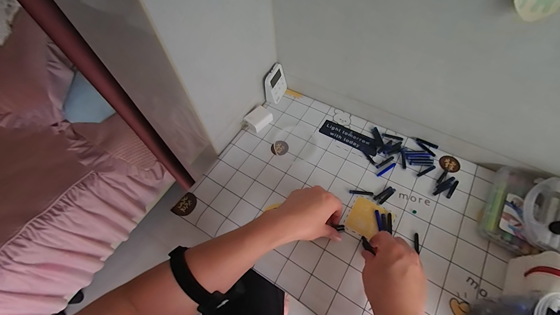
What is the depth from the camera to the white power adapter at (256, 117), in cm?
60.4
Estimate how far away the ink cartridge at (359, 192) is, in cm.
50.4
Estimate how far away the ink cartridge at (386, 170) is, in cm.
52.8
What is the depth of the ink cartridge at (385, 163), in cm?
53.7
